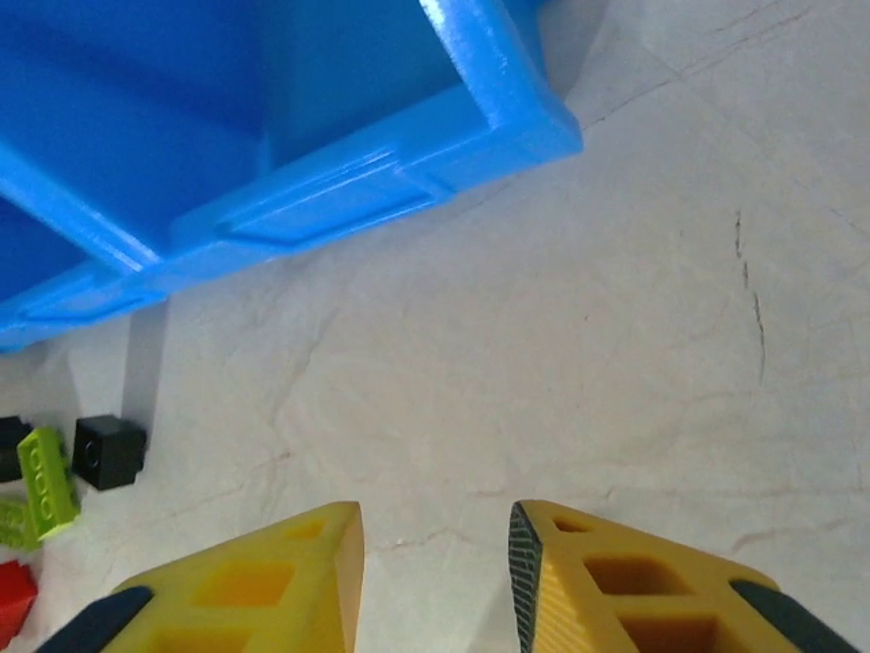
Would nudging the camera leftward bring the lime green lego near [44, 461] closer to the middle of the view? Yes
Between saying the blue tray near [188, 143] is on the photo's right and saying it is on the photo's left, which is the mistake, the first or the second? The first
